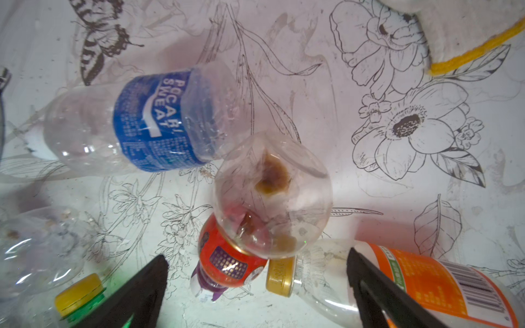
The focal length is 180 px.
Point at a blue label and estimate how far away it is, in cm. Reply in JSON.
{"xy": [150, 131], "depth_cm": 11.0}
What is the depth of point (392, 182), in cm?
16.3
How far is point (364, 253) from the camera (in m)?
0.135
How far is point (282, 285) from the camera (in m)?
0.135
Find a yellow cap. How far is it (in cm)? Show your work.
Position in the image: (82, 292)
Opposite edges: (72, 285), (84, 304)
Size in the image = sqrt((84 - 72)^2 + (304 - 285)^2) = 22 px
Physical size ≈ 1.9 cm
Depth = focal length * physical size / size in the image = 180 * 1.9 / 22 = 15.5 cm
